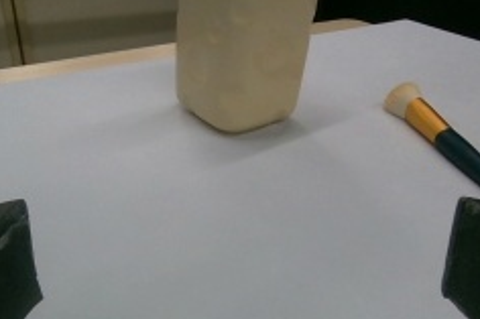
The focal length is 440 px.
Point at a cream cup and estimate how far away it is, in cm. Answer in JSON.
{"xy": [245, 41], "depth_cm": 29.2}
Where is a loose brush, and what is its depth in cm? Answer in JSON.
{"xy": [450, 143], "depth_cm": 32.1}
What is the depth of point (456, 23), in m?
0.98
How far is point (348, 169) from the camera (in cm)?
31.0
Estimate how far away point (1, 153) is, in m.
0.30
